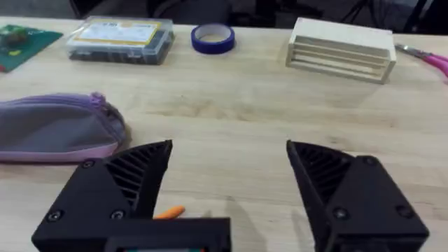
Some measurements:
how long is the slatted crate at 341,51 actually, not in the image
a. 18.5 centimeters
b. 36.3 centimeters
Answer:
a
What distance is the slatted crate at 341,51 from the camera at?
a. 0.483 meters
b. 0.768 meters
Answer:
a
